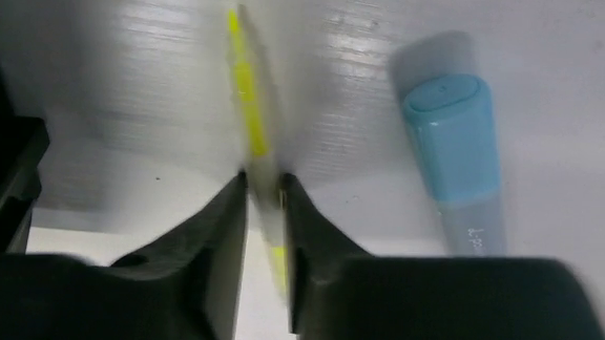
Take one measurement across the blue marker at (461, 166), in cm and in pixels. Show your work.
True size ~ 2.3 cm
Edge pixels: (421, 171), (497, 162)
Size in pixels = sqrt((497 - 421)**2 + (171 - 162)**2) = 77 px
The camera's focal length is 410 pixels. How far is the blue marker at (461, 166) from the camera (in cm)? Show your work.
Distance = focal length * true size / size in pixels = 410 * 2.3 / 77 = 12.2 cm
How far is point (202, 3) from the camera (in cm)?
10.8
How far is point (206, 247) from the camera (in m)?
0.082
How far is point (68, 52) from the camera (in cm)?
11.6
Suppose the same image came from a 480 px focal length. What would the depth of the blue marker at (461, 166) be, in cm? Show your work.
Distance = focal length * true size / size in pixels = 480 * 2.3 / 77 = 14.3 cm
